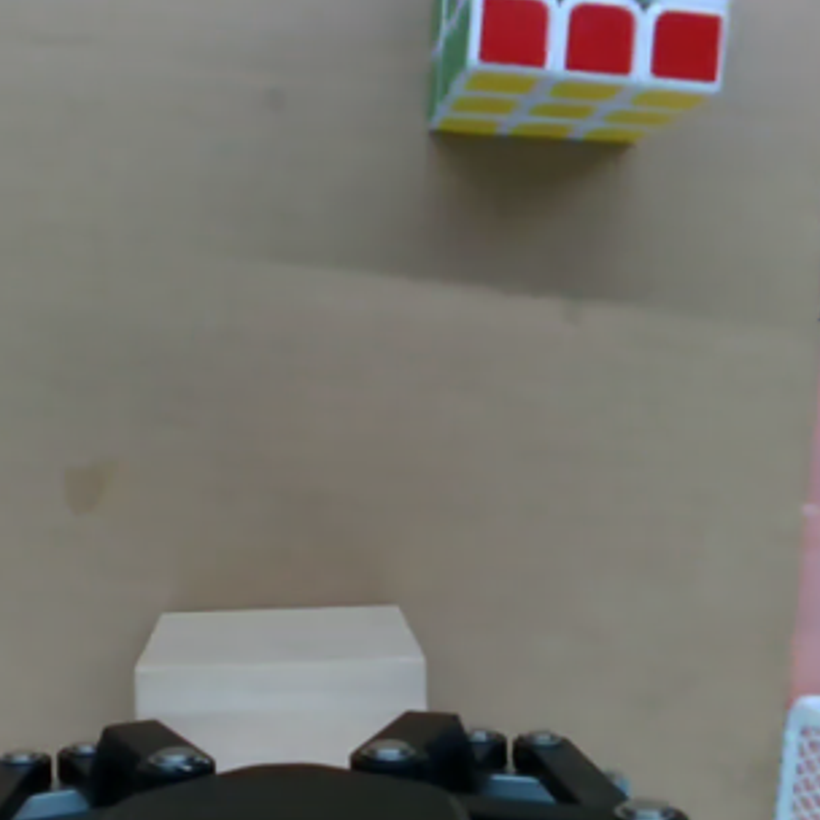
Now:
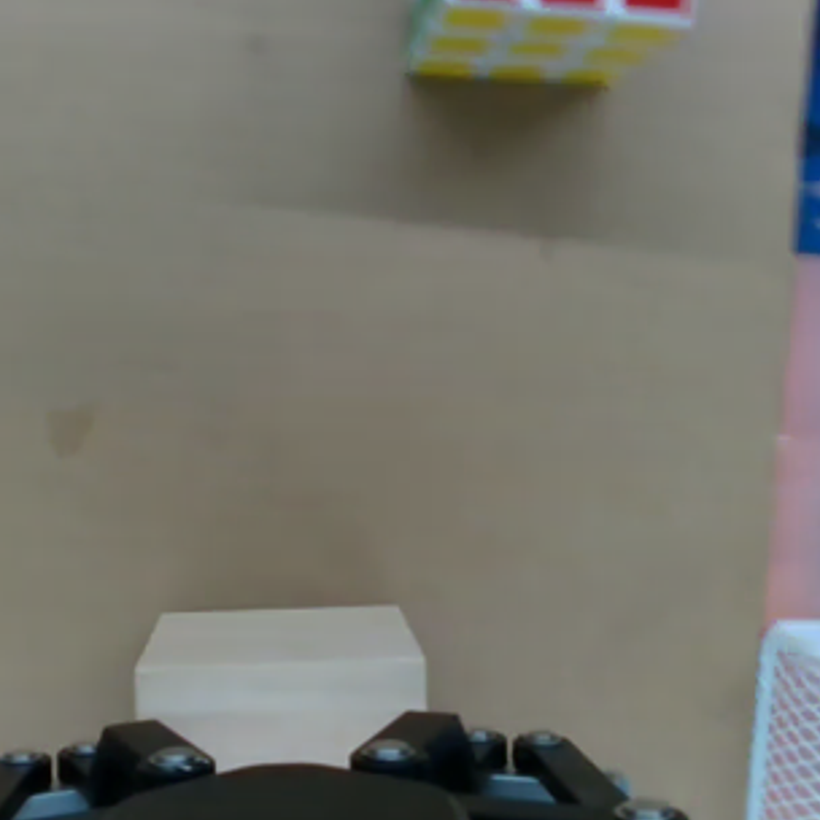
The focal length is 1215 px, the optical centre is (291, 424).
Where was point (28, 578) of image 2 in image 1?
[37, 637]
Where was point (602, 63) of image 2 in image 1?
[630, 123]
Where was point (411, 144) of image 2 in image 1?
[433, 203]
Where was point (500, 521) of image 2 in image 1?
[518, 587]
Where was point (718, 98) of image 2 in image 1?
[747, 161]
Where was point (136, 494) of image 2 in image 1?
[148, 554]
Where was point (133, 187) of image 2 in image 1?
[151, 242]
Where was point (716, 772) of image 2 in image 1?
out of view
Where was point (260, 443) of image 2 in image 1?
[275, 503]
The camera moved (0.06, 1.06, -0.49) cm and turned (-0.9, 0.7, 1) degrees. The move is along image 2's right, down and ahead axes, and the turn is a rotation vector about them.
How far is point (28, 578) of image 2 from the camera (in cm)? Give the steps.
Same point in image 1: (37, 637)
Lens distortion: small
With the camera's turn undone = (37, 637) rotated by (0.9, -0.7, -1) degrees = (26, 622)
Shift in y = 622 - 578 = 44 px
Pixels from centre = 622 - 424 = 198 px
Depth = (focal length * move down - pixels from centre * move ahead) / shift = (1215 * 1.06 - 198 * (-0.49)) / 44 = (1287.9 - (-97.02)) / 44 = 1384.92 / 44 = 31.5 cm
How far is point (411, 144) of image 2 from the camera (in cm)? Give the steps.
Same point in image 1: (433, 203)
Lens distortion: small
With the camera's turn undone = (433, 203) rotated by (0.9, -0.7, -1) degrees = (414, 181)
Shift in y = 181 - 144 = 37 px
Pixels from centre = 181 - 424 = -243 px
Depth = (focal length * move down - pixels from centre * move ahead) / shift = (1215 * 1.06 - (-243) * (-0.49)) / 37 = (1287.9 - 119.07) / 37 = 1168.83 / 37 = 31.6 cm
